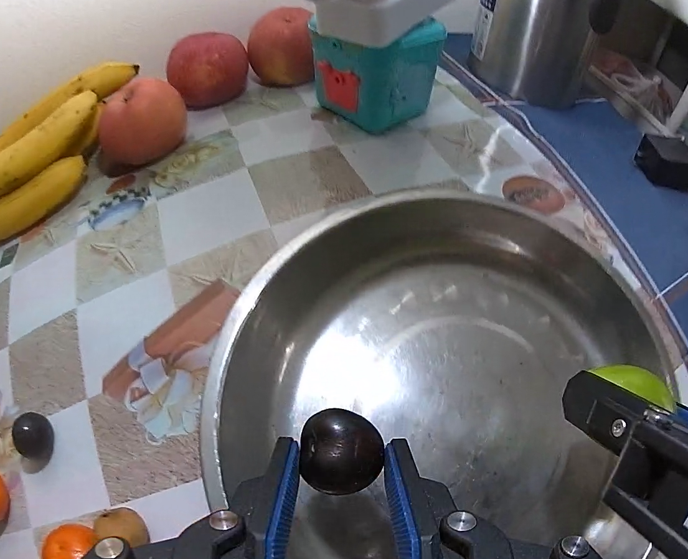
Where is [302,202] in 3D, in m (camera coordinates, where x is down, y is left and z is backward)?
(-0.049, 0.026, -0.239)

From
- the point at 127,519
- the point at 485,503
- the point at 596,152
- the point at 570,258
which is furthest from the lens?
the point at 596,152

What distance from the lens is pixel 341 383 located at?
0.179 metres

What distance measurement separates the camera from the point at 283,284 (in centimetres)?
17.7

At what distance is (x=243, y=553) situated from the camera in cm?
6.1

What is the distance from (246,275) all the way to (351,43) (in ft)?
0.550

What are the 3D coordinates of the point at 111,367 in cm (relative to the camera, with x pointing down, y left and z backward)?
(4.4, 13.1, -18.1)

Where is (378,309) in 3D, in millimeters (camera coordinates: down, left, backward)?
(15, -18, -200)

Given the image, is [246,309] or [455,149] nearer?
[246,309]

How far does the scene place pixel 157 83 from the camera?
242 mm

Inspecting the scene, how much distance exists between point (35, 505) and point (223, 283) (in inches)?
7.05

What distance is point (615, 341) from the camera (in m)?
0.177

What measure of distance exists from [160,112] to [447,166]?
21.3cm

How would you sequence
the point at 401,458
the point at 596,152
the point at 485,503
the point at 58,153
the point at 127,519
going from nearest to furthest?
the point at 401,458 → the point at 127,519 → the point at 485,503 → the point at 58,153 → the point at 596,152

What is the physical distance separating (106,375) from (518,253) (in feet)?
0.799

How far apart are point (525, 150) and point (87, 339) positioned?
0.345 m

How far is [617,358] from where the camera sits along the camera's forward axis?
0.573 feet

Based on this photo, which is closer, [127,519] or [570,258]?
[127,519]

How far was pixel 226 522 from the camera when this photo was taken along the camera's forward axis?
6.7cm

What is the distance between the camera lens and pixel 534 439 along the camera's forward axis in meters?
0.164

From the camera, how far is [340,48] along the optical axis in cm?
23.2

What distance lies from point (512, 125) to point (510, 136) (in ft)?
0.071

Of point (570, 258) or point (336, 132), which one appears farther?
point (336, 132)
